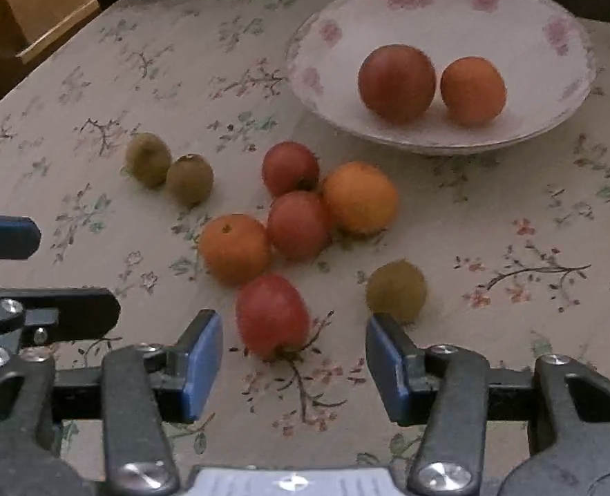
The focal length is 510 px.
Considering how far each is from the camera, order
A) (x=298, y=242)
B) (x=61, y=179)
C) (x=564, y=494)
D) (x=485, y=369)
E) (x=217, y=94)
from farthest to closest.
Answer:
(x=217, y=94) > (x=61, y=179) > (x=298, y=242) > (x=485, y=369) > (x=564, y=494)

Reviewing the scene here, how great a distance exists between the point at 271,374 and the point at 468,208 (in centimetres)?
11.9

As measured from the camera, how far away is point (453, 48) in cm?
30.6

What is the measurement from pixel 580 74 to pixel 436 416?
0.239m

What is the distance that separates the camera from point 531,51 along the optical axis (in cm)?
28.2

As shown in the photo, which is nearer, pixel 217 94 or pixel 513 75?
pixel 513 75

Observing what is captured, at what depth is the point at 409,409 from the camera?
10.0cm

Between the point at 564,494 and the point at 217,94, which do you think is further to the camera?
the point at 217,94

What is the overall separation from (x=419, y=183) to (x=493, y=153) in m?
0.045

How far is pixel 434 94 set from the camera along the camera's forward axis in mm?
254

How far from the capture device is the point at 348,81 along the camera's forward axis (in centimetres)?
30.0

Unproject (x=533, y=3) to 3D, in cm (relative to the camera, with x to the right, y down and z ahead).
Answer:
(15.1, -15.6, 28.5)

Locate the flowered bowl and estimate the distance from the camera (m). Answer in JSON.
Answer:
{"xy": [550, 29], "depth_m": 0.275}

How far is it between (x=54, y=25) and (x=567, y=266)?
91.6 cm

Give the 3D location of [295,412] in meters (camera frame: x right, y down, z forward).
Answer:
(-0.004, 0.064, 0.195)

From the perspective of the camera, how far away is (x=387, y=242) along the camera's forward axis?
9.28 inches

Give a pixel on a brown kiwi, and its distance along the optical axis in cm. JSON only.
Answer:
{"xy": [396, 291], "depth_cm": 19.7}

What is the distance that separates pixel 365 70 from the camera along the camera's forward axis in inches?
10.18

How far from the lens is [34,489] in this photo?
0.160 feet
